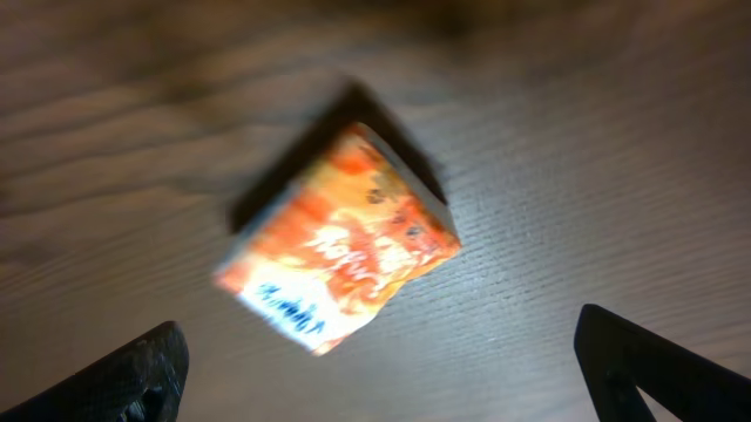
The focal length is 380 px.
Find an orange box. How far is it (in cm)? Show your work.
Pixel: (340, 239)
Edge pixels: (283, 195), (388, 299)
Apparent span = sqrt((388 - 283)^2 + (299 - 195)^2) = 148 px
Physical span: about 5.0 cm
Distance from the camera = focal length * physical span / apparent span = 380 * 5.0 / 148 = 12.8 cm
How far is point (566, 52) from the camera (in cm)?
12.5
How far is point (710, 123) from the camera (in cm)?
13.6
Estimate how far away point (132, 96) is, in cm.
13.0
